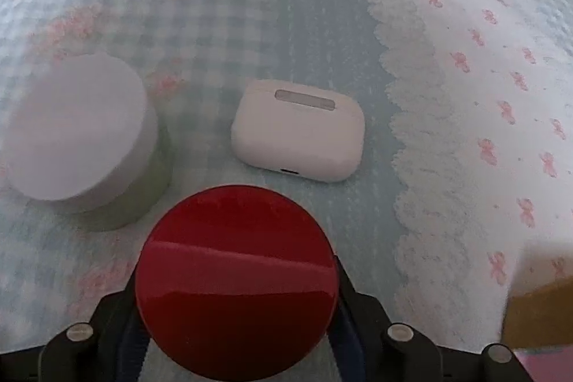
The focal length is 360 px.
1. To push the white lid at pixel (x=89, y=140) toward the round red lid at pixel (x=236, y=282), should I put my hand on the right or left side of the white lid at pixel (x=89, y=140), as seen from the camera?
left
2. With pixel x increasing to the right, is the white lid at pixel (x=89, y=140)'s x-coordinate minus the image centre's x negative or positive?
negative
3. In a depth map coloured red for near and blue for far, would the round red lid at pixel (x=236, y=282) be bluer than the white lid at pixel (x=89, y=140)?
no
